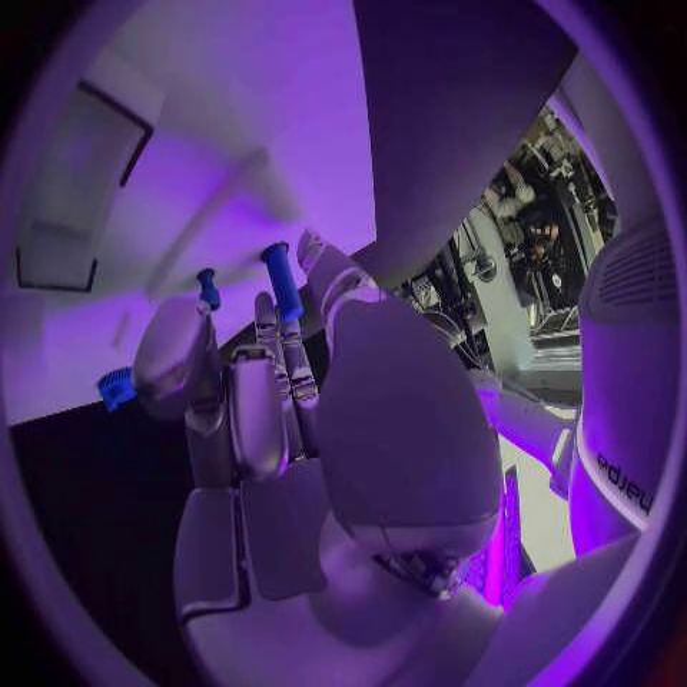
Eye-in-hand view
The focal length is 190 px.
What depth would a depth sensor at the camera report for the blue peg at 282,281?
12.2 cm.

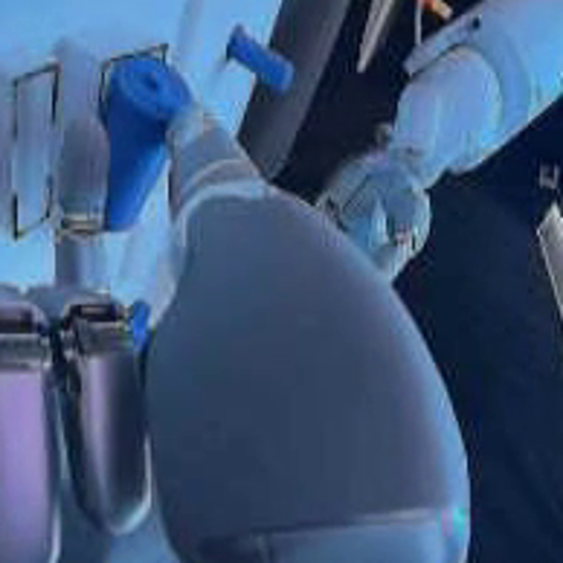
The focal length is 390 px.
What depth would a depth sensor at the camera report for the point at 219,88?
25.9 cm.

